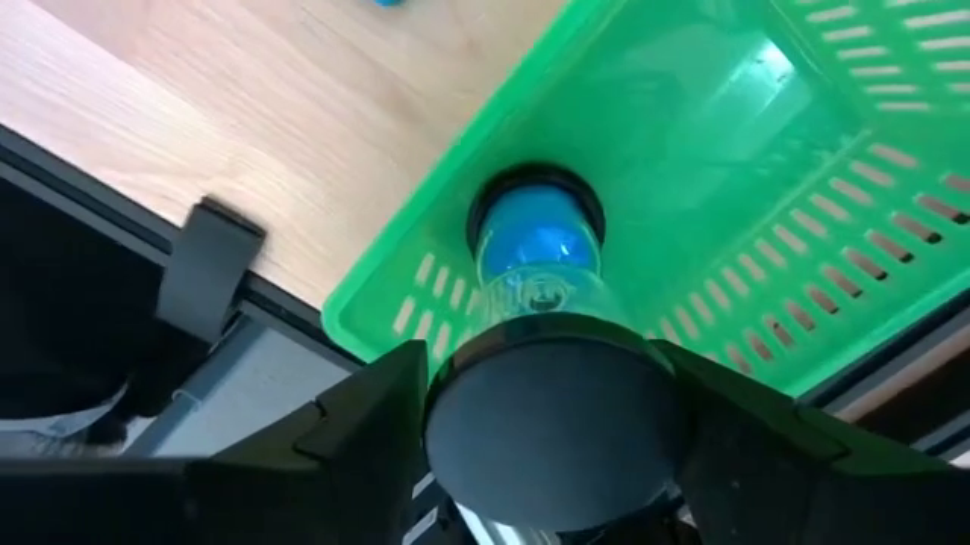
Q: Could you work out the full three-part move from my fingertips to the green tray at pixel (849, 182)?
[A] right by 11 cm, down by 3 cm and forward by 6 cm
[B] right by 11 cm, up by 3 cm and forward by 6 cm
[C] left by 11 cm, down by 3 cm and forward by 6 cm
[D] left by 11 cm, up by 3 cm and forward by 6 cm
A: B
